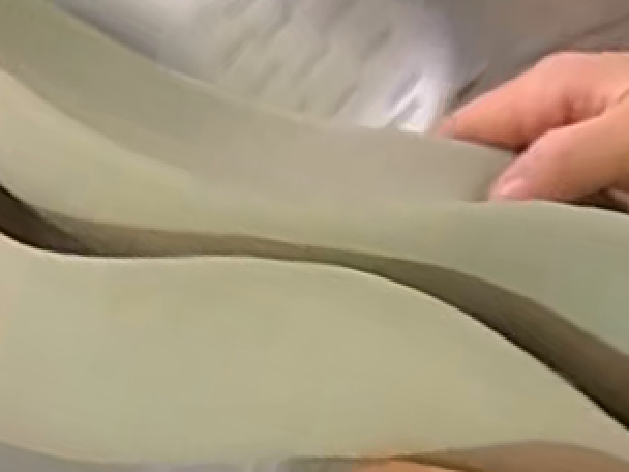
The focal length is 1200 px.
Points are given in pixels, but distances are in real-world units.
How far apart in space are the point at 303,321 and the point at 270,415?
0.022m

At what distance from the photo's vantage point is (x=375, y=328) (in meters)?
0.275

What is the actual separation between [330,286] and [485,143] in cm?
12.1

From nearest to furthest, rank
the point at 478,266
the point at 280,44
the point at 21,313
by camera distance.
1. the point at 21,313
2. the point at 478,266
3. the point at 280,44

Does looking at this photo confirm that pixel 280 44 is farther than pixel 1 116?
Yes

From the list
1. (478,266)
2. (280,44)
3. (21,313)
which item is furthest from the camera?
(280,44)

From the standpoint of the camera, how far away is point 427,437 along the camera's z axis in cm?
28.1

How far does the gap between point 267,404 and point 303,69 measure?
0.339 metres

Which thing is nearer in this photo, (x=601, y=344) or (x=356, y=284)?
(x=356, y=284)

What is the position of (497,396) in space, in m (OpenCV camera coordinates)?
(0.043, 0.038, 0.282)

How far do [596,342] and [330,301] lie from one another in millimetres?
77

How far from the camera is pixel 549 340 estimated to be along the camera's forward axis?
11.99 inches

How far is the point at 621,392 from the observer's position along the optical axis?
1.006 feet

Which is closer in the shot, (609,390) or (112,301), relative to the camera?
(112,301)

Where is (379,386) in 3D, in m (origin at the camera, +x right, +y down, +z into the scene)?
(0.015, 0.035, 0.278)

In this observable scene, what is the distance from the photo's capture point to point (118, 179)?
10.33 inches

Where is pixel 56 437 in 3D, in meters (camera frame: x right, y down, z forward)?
(-0.056, 0.044, 0.265)

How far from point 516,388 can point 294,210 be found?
68 mm

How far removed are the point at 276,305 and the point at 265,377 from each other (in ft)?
0.054

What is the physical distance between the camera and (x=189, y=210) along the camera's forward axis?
0.867 ft

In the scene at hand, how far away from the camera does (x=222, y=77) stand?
588 mm

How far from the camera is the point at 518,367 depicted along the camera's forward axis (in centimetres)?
28.2

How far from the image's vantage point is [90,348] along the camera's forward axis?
26.2 cm
